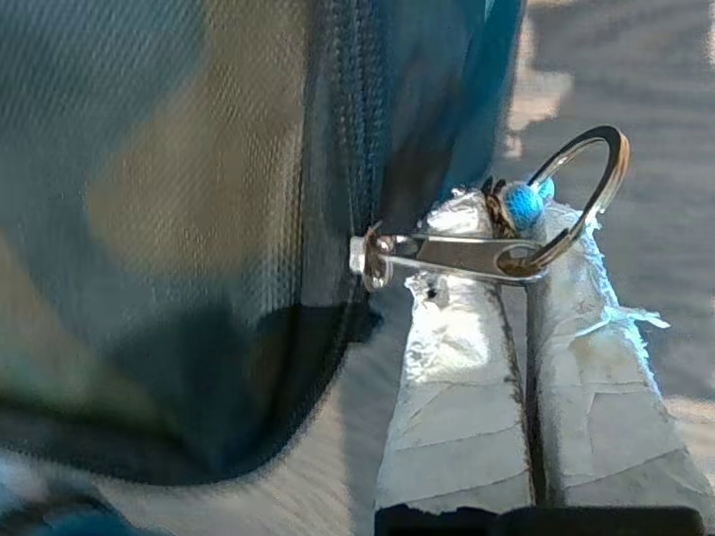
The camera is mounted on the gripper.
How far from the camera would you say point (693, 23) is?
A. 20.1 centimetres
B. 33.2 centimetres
A
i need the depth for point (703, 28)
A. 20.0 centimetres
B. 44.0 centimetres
A
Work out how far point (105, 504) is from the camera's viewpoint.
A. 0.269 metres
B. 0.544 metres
B
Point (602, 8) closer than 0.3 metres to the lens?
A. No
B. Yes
B
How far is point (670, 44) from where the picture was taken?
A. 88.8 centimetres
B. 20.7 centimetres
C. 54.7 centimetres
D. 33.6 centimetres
B
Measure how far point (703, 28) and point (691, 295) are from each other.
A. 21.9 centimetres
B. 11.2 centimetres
B
